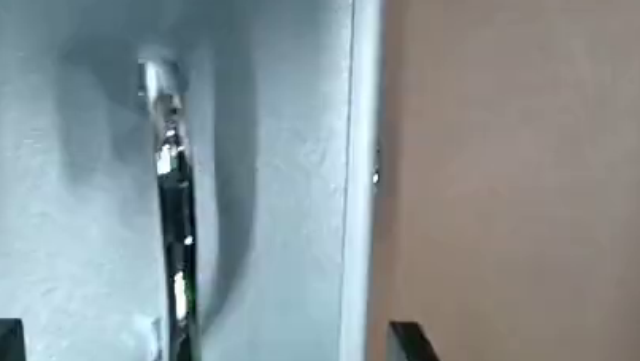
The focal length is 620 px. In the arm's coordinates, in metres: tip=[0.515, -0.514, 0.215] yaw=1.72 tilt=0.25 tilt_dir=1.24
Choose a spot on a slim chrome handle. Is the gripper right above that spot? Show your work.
Slim chrome handle: at (161, 80)
Where the gripper would land: (196, 285)
Gap right in the picture ≈ -0.006 m
Gap up in the picture ≈ 0.056 m
Picture right, in the arm's axes = (cos(yaw), sin(yaw)) = (cos(1.72), sin(1.72)) = (-0.149, 0.989)
Picture up, in the arm's axes = (-sin(yaw), cos(yaw)) = (-0.989, -0.149)
Move = gap right × picture right + gap up × picture up = -0.006 × (-0.149, 0.989) + 0.056 × (-0.989, -0.149) = (-0.054, -0.014) m
New position = tip + move = (0.515, -0.514) + (-0.054, -0.014) = (0.461, -0.528) m
Length of the move = √((-0.054)² + (-0.014)²) = 0.056 m
Lined up (within 0.02 m)? 0.056 ≥ 0.02, so no
